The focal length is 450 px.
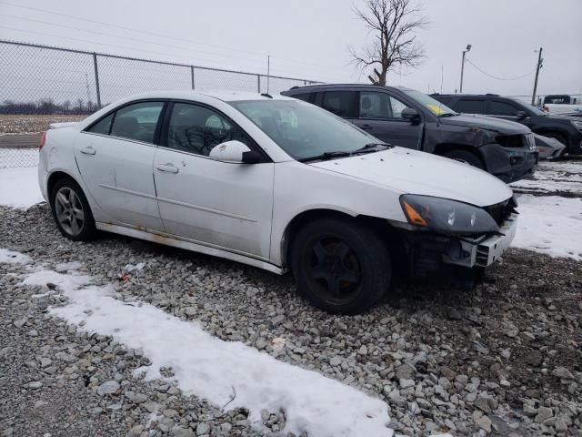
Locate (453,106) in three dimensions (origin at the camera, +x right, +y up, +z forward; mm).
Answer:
(3638, 2517, 10195)

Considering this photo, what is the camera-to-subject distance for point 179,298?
354 cm

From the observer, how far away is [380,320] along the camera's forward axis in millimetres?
3178

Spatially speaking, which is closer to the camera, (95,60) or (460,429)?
(460,429)

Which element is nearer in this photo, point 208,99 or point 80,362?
point 80,362

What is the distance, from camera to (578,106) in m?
19.2

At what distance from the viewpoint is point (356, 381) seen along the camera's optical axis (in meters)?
2.57

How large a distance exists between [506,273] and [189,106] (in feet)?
10.2

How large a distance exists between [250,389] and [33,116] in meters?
10.3

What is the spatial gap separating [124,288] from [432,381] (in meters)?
2.46

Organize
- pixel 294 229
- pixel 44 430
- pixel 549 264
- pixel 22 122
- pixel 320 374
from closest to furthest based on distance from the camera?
pixel 44 430, pixel 320 374, pixel 294 229, pixel 549 264, pixel 22 122

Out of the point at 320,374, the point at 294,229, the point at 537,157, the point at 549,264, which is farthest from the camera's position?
the point at 537,157

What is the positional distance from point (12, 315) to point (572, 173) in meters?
10.1

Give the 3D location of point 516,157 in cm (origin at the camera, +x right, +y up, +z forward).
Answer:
(324, 88, 655)

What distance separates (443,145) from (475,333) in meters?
4.22

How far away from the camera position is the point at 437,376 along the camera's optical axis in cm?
263

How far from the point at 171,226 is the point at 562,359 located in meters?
3.02

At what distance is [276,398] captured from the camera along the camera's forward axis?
93.9 inches

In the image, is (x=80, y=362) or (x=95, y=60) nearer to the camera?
(x=80, y=362)

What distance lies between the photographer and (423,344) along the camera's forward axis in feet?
9.61

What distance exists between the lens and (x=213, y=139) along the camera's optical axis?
12.1ft

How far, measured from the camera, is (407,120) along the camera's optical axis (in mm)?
6824

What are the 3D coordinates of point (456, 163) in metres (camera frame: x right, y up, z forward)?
(1.44, 0.48, 3.95)
